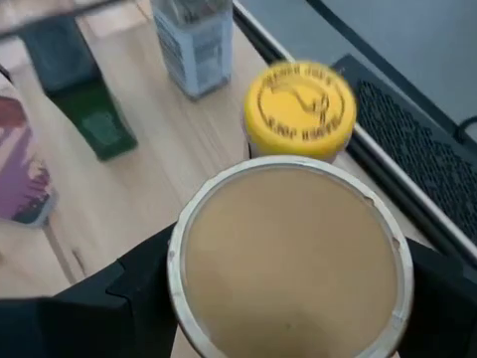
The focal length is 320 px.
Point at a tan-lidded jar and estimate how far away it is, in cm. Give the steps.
Pixel: (289, 264)
Opposite edges: (167, 256), (410, 256)
Apparent size = 410 - 167 = 243 px
Physical size ~ 5.9 cm
Depth = focal length * physical size / apparent size = 320 * 5.9 / 243 = 7.8 cm
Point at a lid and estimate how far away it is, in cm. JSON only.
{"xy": [179, 288], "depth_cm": 7.3}
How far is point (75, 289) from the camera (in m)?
0.061
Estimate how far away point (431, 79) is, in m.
1.484
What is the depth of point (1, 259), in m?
0.345
